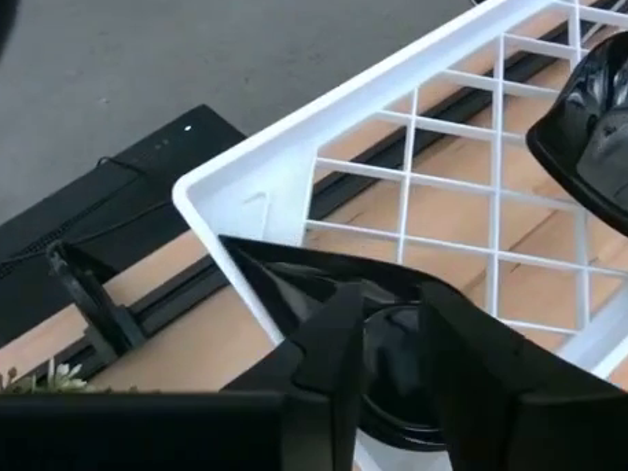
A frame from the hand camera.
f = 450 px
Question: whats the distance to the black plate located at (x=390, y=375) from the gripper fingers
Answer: 2.7 centimeters away.

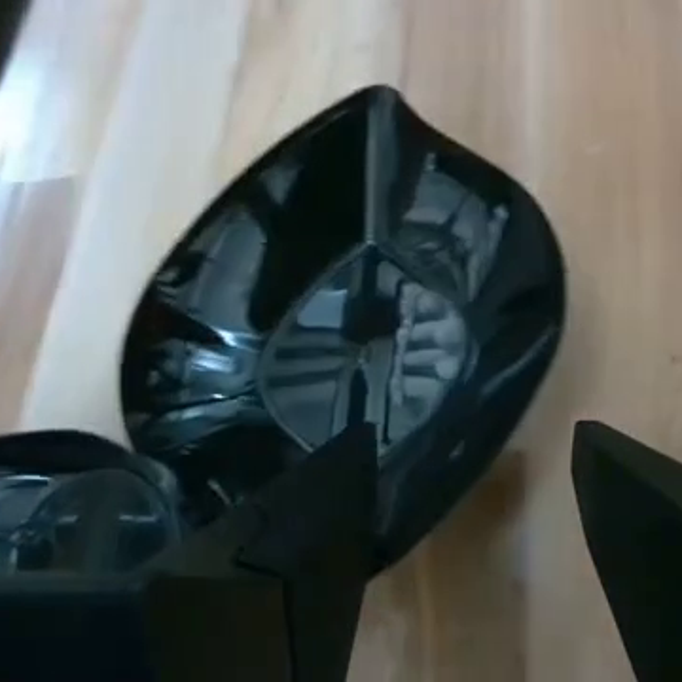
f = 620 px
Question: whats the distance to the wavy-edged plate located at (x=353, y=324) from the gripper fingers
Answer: 4.2 centimeters away.

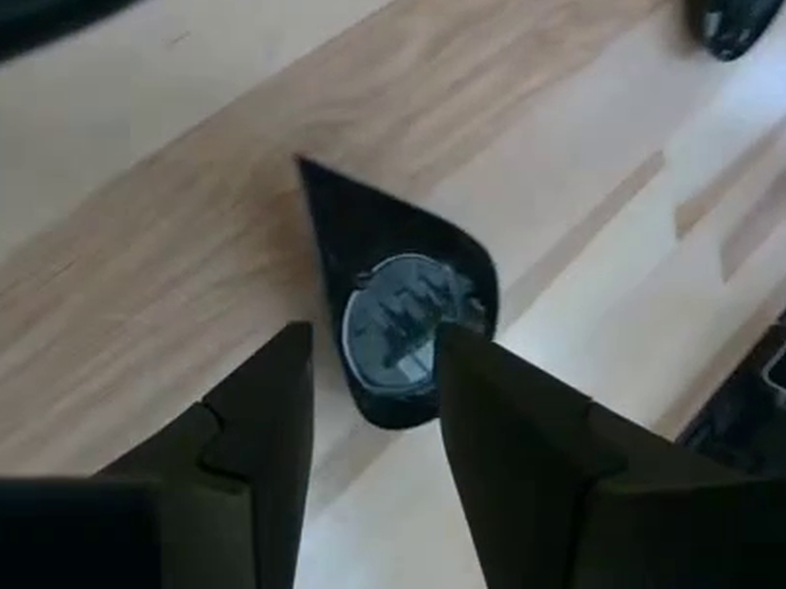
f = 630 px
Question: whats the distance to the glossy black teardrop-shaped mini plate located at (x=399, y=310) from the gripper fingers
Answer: 4.7 centimeters away.

